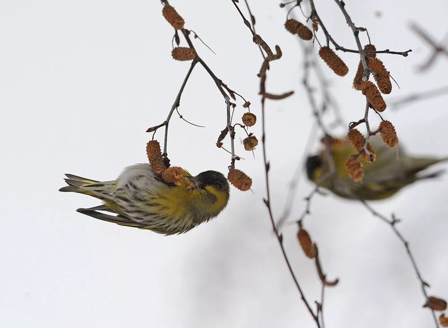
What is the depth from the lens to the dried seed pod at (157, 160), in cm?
392.0
